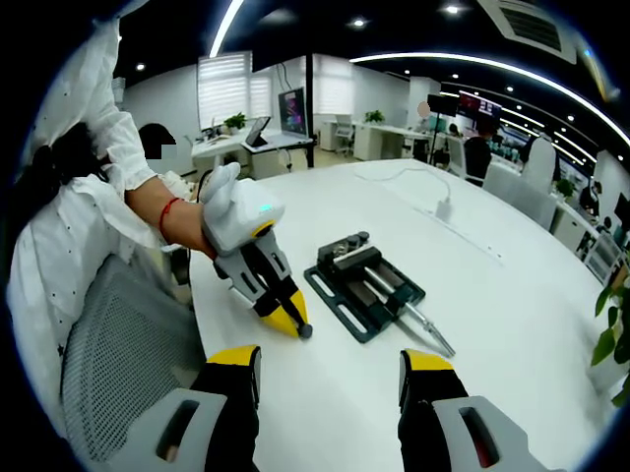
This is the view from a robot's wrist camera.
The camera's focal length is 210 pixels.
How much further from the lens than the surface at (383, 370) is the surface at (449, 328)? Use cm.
4 cm.
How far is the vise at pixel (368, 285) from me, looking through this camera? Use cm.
29 cm.
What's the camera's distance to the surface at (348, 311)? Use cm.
28 cm.
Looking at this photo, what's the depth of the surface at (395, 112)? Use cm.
487 cm.
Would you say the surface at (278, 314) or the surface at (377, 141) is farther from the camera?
The surface at (377, 141).
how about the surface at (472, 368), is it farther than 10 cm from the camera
Yes.
